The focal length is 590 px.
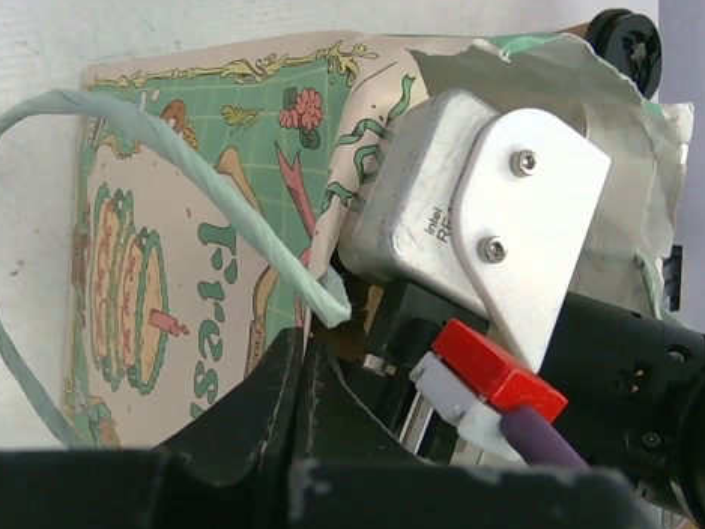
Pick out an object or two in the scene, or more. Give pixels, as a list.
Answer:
- twisted paper handle (148,137)

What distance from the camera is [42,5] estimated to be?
305 millimetres

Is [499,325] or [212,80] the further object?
[212,80]

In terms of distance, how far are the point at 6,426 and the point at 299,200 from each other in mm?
282

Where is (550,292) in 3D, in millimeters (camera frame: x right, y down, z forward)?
(42, 6, 129)

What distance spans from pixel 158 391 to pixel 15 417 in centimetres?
17.5

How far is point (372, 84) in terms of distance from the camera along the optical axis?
0.458ft

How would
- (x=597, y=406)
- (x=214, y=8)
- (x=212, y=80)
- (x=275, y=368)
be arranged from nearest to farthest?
1. (x=275, y=368)
2. (x=597, y=406)
3. (x=212, y=80)
4. (x=214, y=8)

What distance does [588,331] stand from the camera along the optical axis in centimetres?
16.9

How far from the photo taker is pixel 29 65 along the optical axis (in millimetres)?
306

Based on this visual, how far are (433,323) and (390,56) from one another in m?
0.067

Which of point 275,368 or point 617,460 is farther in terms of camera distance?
point 617,460

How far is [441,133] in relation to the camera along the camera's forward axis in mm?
119

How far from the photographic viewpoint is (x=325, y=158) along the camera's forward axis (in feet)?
0.459

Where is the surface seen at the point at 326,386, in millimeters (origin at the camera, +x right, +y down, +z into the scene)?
(-5, 22, 104)

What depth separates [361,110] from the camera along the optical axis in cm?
13.7

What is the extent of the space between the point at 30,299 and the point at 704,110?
0.732 meters

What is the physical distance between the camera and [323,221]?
0.136m
